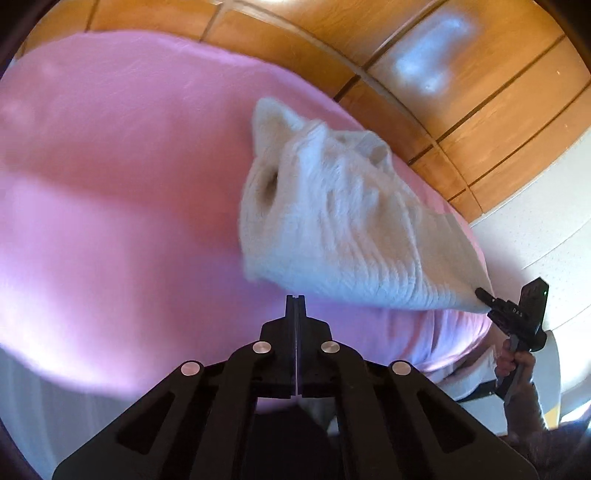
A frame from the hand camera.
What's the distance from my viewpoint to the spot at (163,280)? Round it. 12 cm.
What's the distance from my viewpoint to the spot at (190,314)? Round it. 13 cm.
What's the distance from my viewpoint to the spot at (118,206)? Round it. 12 cm.
